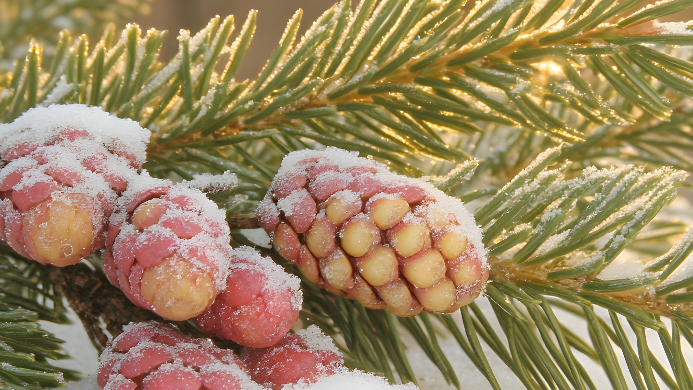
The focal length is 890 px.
Prompt: Of the spruce branch @ [547, 200] and the point at [283, 302], is the latter farther from the camera? True or false?
Response: false

Prompt: The snow-covered pine cone @ [375, 232] is how far from the spruce branch @ [547, 200]?
Response: Approximately 45mm.

Prompt: Along the viewing direction, how far away is the snow-covered pine cone @ [375, 232]?
Response: It's roughly 167mm from the lens.

